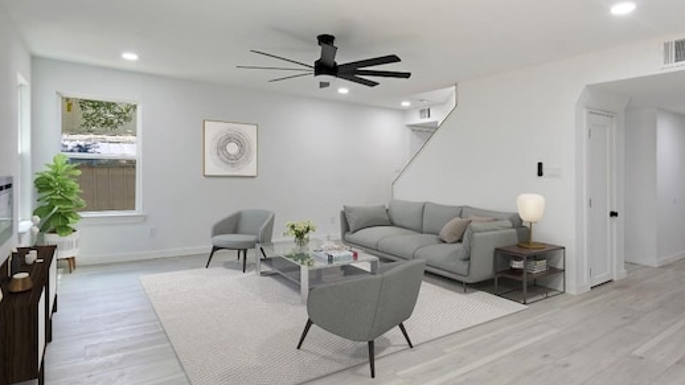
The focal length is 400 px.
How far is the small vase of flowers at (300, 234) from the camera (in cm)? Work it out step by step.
Edge pixels: (285, 231), (315, 231)
True span ≈ 33.2 cm
Apparent span = 315 − 285 = 30 px
Distance = focal length × true span / apparent span = 400 × 33.2 / 30 = 442.7 cm
